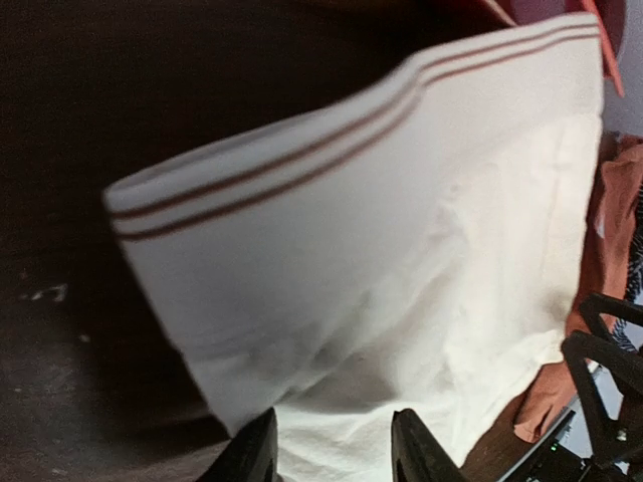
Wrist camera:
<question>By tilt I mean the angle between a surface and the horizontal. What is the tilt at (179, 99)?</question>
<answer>0 deg</answer>
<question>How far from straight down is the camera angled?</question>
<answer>32 deg</answer>
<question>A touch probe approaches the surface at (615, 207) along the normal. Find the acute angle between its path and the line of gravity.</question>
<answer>12 deg</answer>
